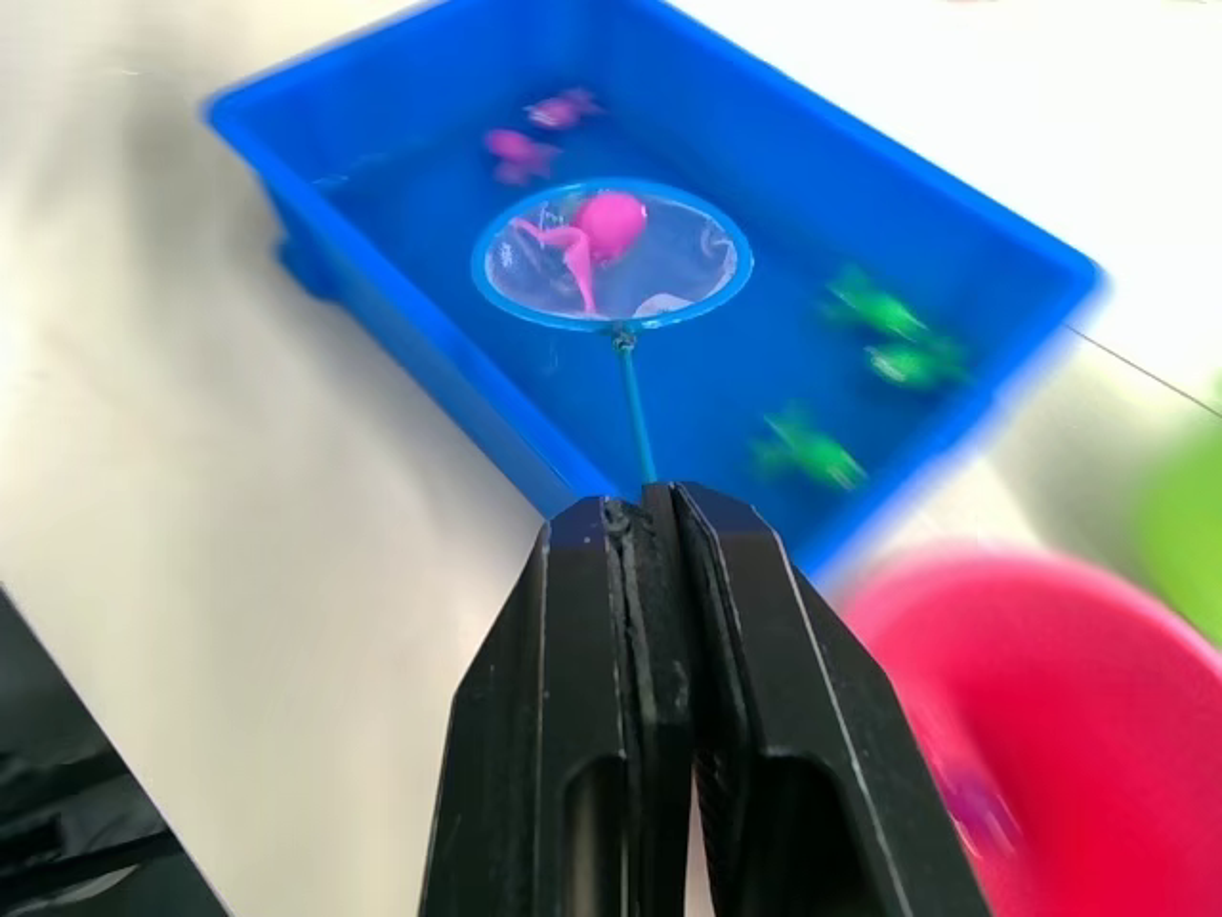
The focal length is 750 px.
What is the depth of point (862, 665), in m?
0.062
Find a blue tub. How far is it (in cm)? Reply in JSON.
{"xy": [312, 119], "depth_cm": 30.6}
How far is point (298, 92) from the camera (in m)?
0.294
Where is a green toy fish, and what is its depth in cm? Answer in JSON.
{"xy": [799, 447], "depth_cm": 27.8}
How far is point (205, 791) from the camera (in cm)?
24.6
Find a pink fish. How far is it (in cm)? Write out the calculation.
Location: (524, 157)
Opposite edges: (488, 148), (548, 172)
Size in the image = sqrt((548 - 488)^2 + (172 - 148)^2) = 65 px
True size ≈ 3.1 cm
Distance from the camera = focal length * true size / size in the image = 750 * 3.1 / 65 = 35.8 cm
